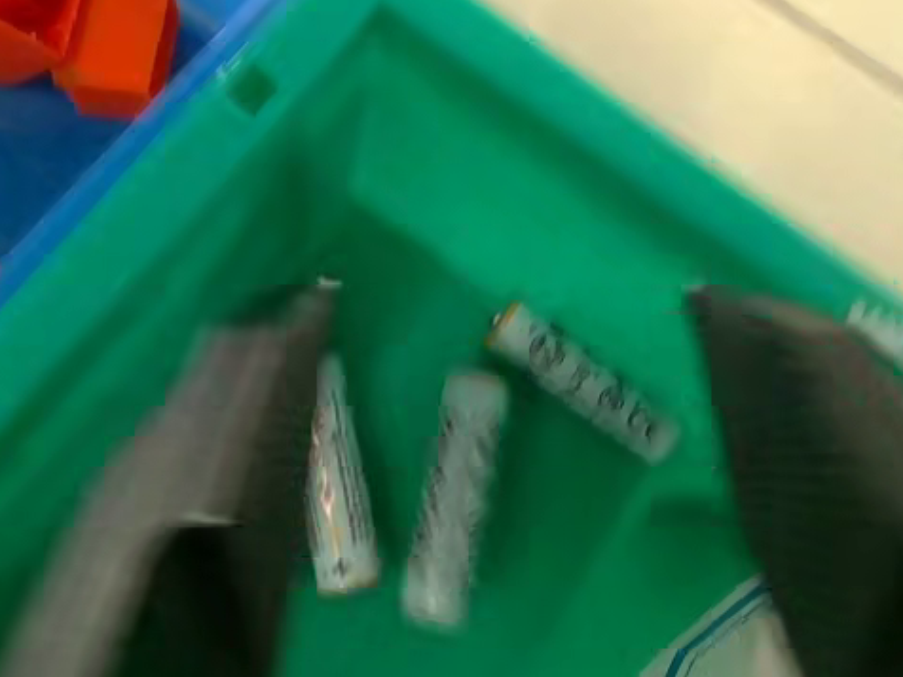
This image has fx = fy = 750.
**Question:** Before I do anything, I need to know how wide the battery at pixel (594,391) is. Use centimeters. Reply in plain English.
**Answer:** The span of the battery at pixel (594,391) from edge to edge is 1.2 centimetres.

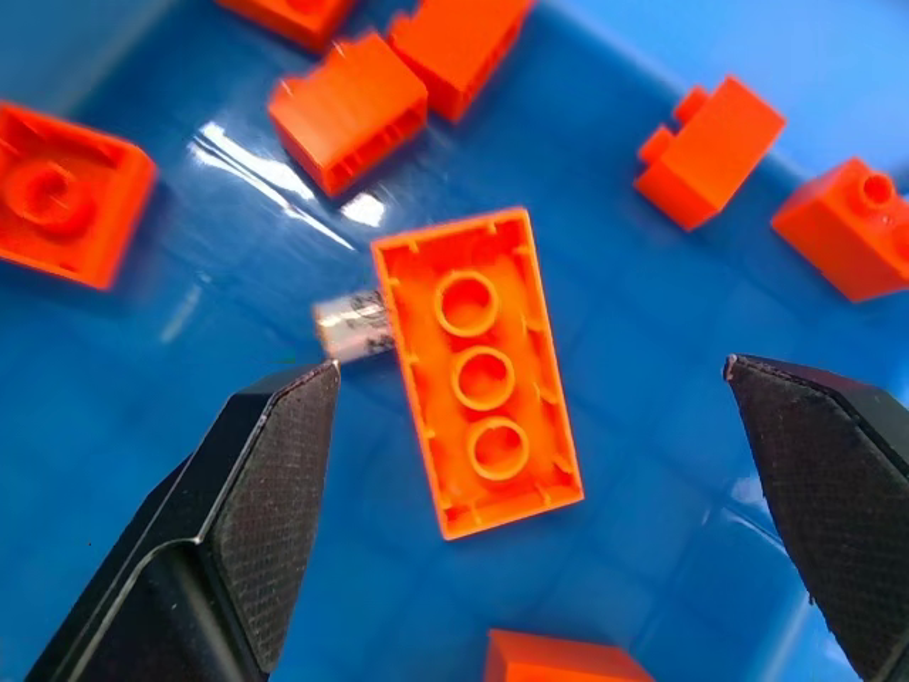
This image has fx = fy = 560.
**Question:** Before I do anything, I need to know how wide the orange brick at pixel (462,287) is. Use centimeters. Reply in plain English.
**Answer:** The span of the orange brick at pixel (462,287) from edge to edge is 3.3 centimetres.

